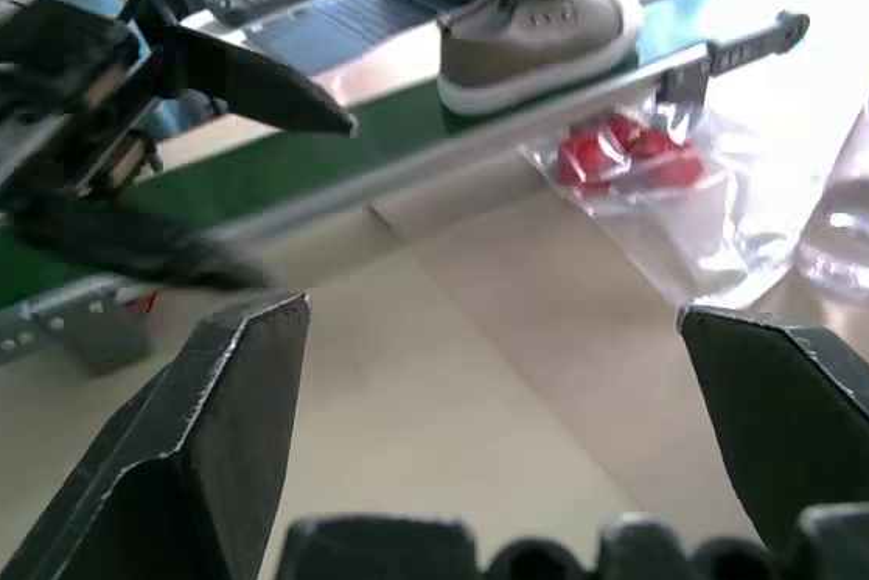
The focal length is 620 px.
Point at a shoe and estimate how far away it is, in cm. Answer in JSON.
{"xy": [529, 39], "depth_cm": 38.1}
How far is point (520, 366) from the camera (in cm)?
36.4
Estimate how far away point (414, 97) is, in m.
0.424
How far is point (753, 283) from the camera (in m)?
0.380
